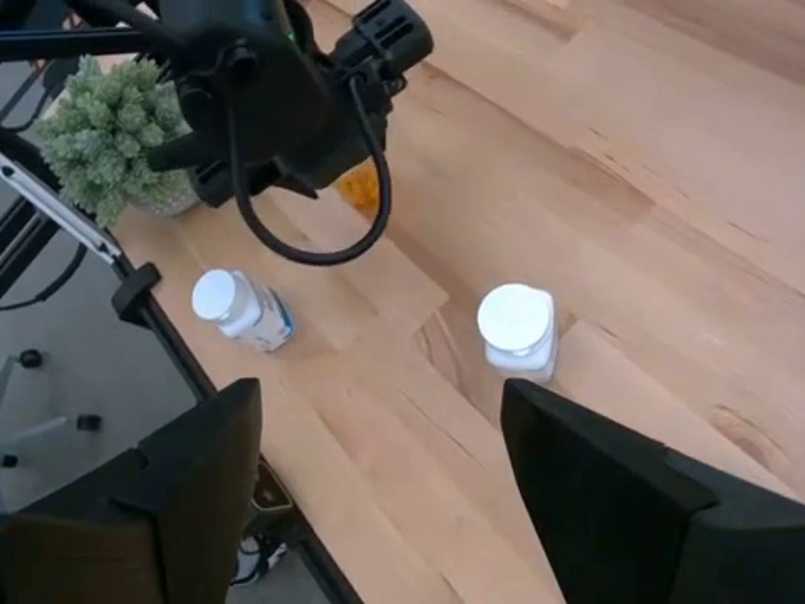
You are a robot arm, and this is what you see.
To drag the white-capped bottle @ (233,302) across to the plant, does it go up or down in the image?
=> up
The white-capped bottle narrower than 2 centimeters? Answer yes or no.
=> no
